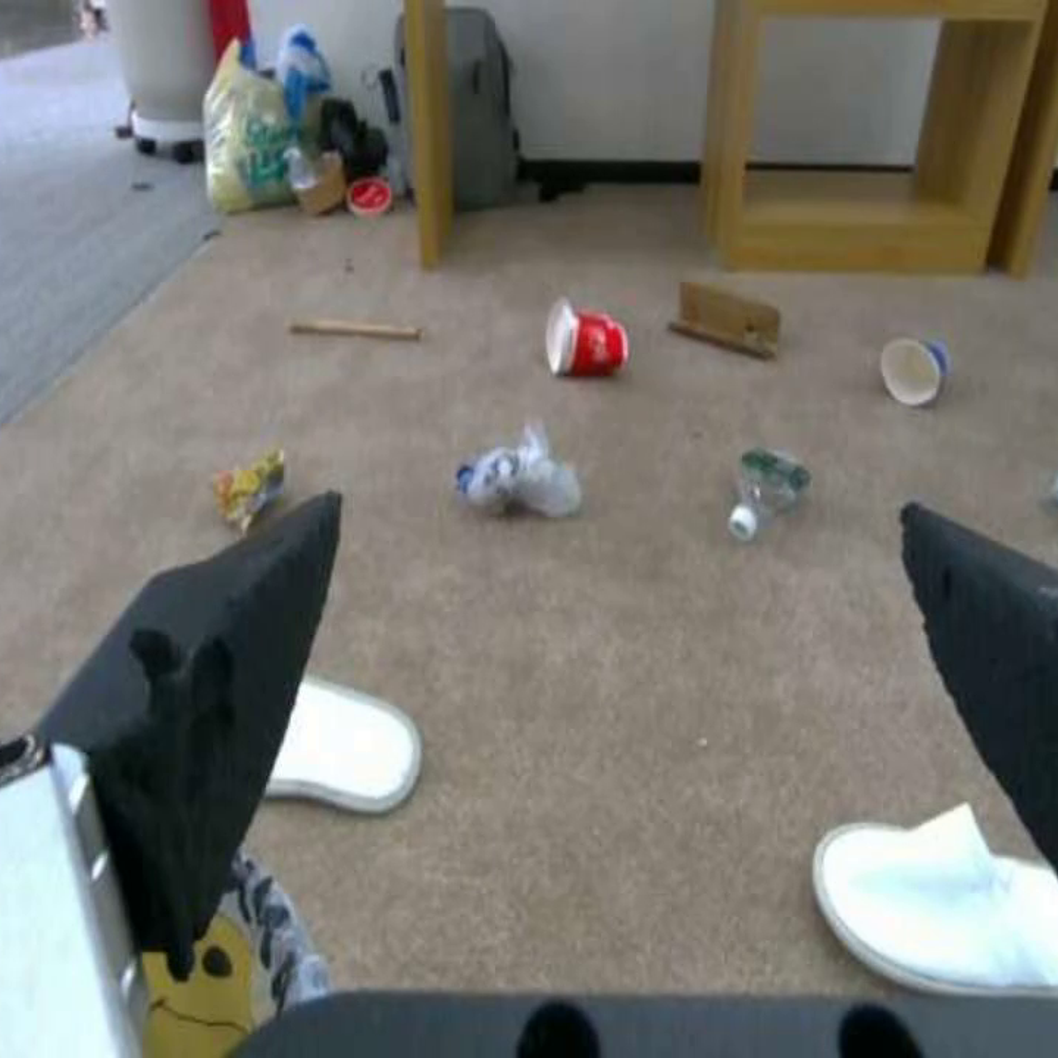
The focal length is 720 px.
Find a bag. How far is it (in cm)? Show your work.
Position in the image: (250, 130)
Edge pixels: (205, 128), (293, 123)
Apparent size = sqrt((293 - 205)**2 + (128 - 123)**2) = 88 px
Actual size ~ 23.4 cm
Depth = focal length * actual size / apparent size = 720 * 23.4 / 88 = 191.5 cm
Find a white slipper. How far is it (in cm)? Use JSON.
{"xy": [347, 754], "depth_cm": 64.0}
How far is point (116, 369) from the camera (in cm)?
121.0
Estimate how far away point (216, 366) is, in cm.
122.1
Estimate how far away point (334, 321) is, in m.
1.318
